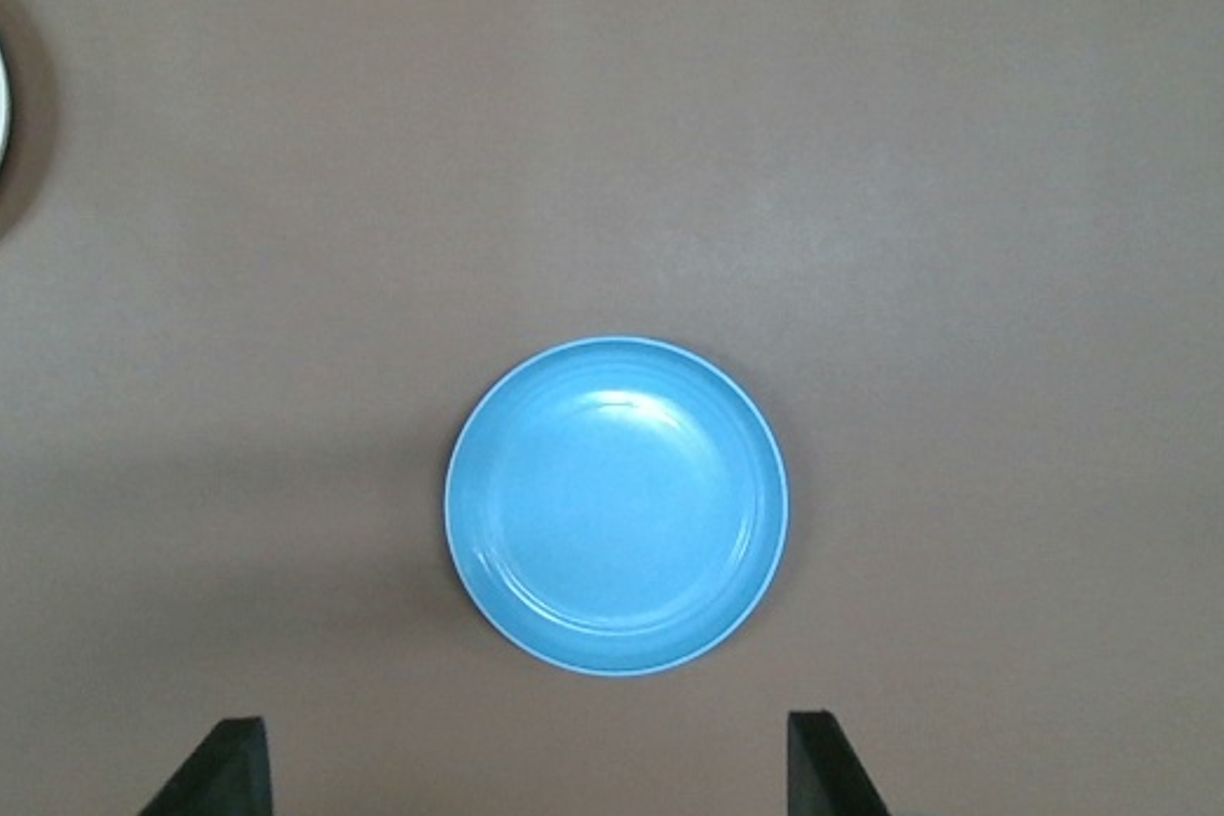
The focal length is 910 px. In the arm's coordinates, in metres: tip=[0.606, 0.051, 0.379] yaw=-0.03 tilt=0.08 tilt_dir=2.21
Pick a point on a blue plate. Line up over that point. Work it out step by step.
Blue plate: at (615, 486)
Going straight down, the gripper lands at: (600, 466)
Offset right in the image: about 0.008 m
Offset up in the image: about -0.013 m
Image right, in the arm's axes = (cos(yaw), sin(yaw)) = (cos(-0.03), sin(-0.03)) = (1.000, -0.030)
Image up, in the arm's axes = (-sin(yaw), cos(yaw)) = (0.030, 1.000)
Move = offset right * image right + offset up * image up = 0.008 * (1.000, -0.030) + (-0.013) * (0.030, 1.000) = (0.008, -0.013) m
Target = tip + move = (0.606, 0.051) + (0.008, -0.013) = (0.614, 0.038) m
Distance to move = sqrt(0.008^2 + (-0.013)^2) = 0.015 m
Lined up already (within 0.02 m)? 0.015 < 0.02, so yes
